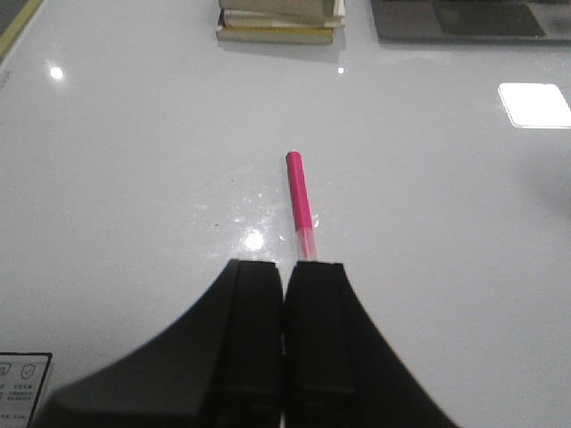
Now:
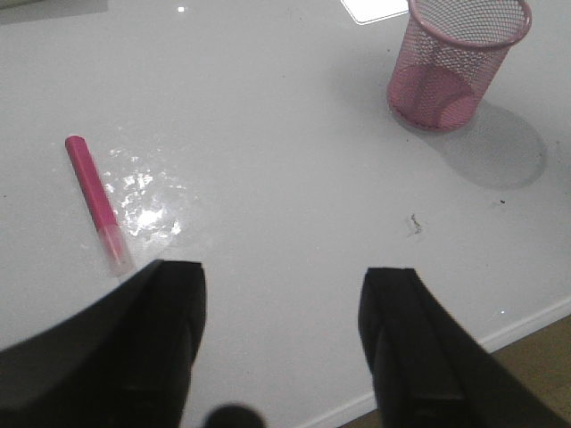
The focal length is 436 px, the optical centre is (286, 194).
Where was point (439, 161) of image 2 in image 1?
out of view
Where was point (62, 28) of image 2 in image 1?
[298, 68]
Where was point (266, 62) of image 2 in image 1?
[463, 137]
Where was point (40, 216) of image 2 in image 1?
[254, 203]
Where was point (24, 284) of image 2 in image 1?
[232, 251]
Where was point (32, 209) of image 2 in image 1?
[249, 196]
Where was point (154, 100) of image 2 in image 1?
[360, 141]
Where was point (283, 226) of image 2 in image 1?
[452, 279]
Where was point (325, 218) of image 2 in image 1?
[494, 286]
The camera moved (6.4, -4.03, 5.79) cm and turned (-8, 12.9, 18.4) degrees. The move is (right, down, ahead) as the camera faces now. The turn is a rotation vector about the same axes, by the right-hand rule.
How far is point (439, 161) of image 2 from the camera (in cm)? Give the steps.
Same point in image 1: out of view, so can't triangulate
Depth: about 37.2 cm
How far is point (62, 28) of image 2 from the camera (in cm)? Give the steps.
Same point in image 1: (298, 68)
Lens distortion: small
Corrected for the turn = (298, 68) rotated by (8, -12.9, -18.4) degrees = (144, 14)
Shift in x = 144 - 62 = 82 px
Pixels from centre = 144 - 286 = -142 px
Depth = (focal length * move right - pixels from centre * move ahead) / shift = (436 * 6.4 - (-142) * 5.79) / 82 = (2790.4 - (-822.18)) / 82 = 3612.58 / 82 = 44.1 cm
